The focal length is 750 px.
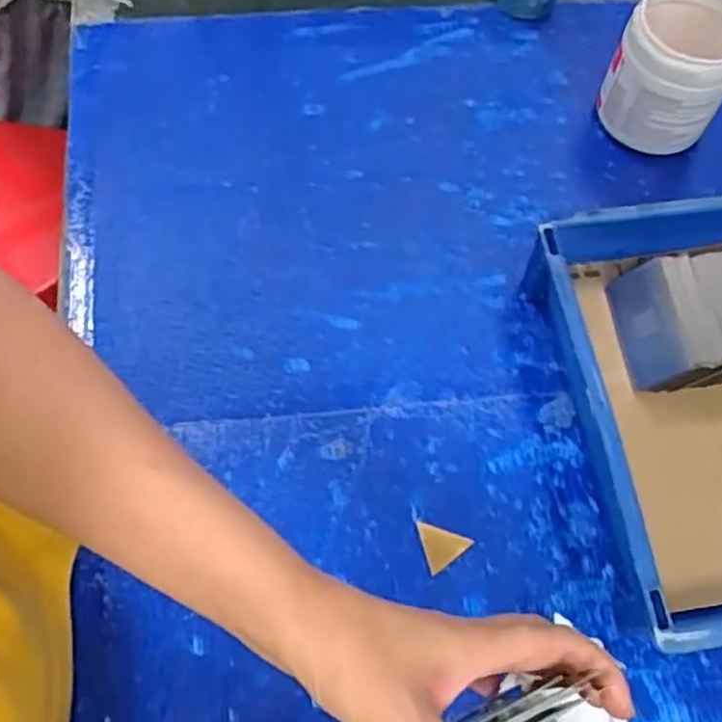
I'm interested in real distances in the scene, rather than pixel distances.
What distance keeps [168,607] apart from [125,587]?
32mm

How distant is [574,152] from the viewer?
65.2cm

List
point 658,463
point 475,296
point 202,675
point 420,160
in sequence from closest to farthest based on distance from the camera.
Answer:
point 202,675 < point 658,463 < point 475,296 < point 420,160

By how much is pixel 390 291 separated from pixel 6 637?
0.36 m

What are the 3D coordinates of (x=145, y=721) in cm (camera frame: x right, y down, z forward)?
(-13.5, 22.5, 46.9)

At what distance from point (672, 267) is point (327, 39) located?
0.39 meters

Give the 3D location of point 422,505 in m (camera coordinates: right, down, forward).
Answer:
(0.043, 0.102, 0.525)

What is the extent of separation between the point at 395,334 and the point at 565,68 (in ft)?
1.06

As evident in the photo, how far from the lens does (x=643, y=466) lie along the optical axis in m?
0.54

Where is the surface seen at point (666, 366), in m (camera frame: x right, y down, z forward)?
(0.215, 0.004, 0.524)

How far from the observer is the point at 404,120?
670mm

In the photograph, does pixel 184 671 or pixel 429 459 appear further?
pixel 429 459

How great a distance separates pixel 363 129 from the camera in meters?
0.67

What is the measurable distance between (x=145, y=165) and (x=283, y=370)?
0.23 m

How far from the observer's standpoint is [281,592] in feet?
0.98

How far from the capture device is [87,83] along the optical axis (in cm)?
68.8

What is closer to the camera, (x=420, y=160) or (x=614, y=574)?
(x=614, y=574)

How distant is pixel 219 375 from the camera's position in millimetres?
565

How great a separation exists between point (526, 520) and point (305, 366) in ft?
0.65

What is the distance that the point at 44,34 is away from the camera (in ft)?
3.31

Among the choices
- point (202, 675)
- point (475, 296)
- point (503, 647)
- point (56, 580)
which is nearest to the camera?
point (503, 647)

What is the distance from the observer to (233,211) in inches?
24.90
